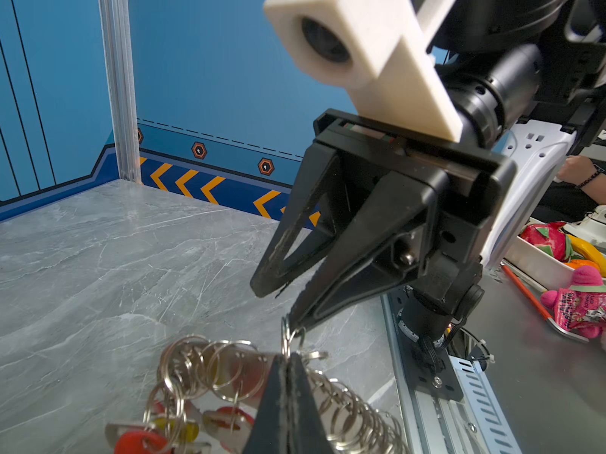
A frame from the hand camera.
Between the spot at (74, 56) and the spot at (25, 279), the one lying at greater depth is the spot at (74, 56).
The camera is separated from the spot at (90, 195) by 0.573m.
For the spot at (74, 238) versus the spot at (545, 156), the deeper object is the spot at (74, 238).
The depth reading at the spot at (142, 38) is 0.599m.
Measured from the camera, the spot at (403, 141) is 0.123m away.
